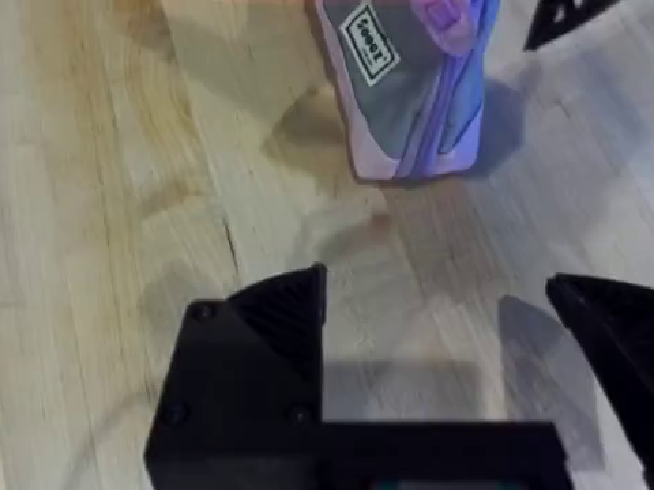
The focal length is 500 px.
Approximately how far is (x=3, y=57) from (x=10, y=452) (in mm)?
244

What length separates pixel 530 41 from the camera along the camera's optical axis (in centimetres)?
17.4

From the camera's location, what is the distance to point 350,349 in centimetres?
25.6

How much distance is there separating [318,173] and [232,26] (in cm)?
12.1

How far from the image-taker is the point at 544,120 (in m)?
0.29

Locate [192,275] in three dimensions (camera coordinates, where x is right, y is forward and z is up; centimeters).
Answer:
(-7.4, 27.2, -1.7)

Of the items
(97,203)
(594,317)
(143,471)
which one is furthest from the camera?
(97,203)

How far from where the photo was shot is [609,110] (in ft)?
0.97

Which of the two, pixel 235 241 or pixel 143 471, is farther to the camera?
pixel 235 241

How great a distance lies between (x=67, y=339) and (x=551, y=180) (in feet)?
0.92

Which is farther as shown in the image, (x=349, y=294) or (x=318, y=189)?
(x=318, y=189)

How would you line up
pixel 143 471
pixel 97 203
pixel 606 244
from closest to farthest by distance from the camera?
pixel 143 471
pixel 606 244
pixel 97 203

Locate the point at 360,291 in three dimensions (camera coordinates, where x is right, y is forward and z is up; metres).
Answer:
(0.018, 0.266, -0.025)

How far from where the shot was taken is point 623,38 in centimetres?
31.0

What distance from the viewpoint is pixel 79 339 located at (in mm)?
264

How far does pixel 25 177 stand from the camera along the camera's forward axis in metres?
0.30

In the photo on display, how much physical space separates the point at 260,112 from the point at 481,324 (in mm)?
178

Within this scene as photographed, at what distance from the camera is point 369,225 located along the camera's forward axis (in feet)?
0.91

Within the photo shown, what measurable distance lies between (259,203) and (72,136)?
0.12 metres

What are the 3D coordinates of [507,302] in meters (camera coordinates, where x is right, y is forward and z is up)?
(0.095, 0.261, -0.030)

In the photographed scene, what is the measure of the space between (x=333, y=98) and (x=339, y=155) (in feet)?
0.13

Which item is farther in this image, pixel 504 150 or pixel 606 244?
pixel 504 150

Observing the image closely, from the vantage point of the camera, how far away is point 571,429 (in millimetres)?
240
